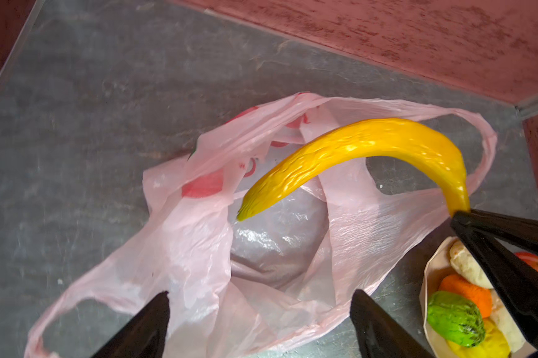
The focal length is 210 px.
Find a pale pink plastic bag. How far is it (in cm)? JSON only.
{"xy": [265, 299], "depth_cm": 29.0}
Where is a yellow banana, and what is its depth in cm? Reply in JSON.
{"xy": [397, 138], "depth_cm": 16.1}
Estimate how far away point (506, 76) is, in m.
0.520
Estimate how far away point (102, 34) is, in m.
0.368
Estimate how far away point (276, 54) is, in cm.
43.9
